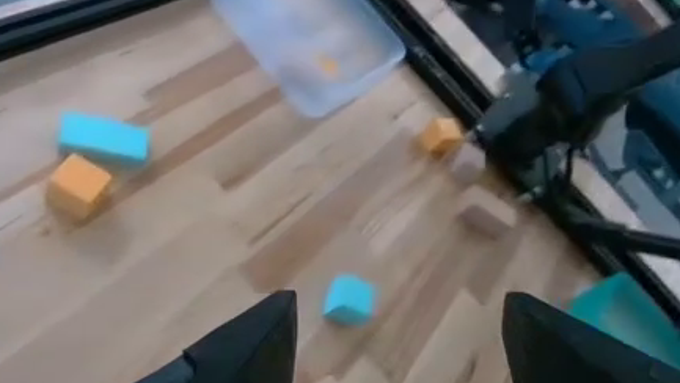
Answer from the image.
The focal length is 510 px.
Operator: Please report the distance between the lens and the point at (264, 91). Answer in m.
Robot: 0.525
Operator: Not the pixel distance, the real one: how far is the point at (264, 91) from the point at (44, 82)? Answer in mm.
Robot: 192
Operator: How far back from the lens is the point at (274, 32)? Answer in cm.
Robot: 50.5
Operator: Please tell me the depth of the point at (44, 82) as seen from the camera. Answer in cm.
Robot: 41.5
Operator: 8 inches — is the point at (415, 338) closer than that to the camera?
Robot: No.
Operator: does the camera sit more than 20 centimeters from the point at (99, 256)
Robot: Yes.
